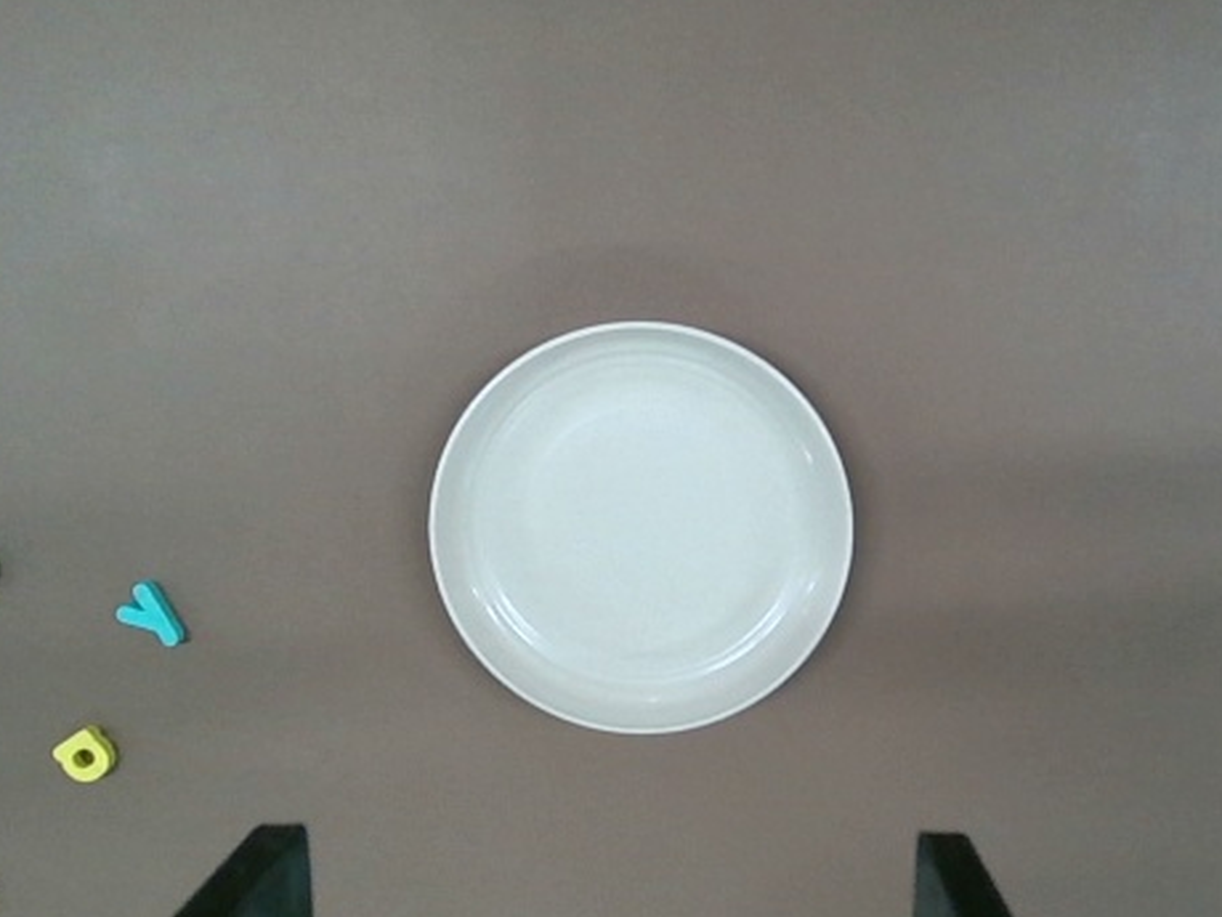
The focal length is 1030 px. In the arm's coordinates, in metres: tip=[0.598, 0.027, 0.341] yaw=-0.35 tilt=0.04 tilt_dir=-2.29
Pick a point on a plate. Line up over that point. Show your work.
Plate: at (644, 514)
Spot straight below the gripper: (670, 495)
Error right in the picture ≈ -0.014 m
Error up in the picture ≈ -0.009 m
Picture right, in the arm's axes = (cos(yaw), sin(yaw)) = (cos(-0.35), sin(-0.35)) = (0.939, -0.343)
Picture up, in the arm's axes = (-sin(yaw), cos(yaw)) = (0.343, 0.939)
Move = error right * picture right + error up * picture up = -0.014 * (0.939, -0.343) + (-0.009) * (0.343, 0.939) = (-0.016, -0.004) m
New position = tip + move = (0.598, 0.027) + (-0.016, -0.004) = (0.582, 0.023) m
Length of the move = sqrt((-0.016)^2 + (-0.004)^2) = 0.016 m
Lined up already (within 0.02 m)? 0.016 < 0.02, so yes
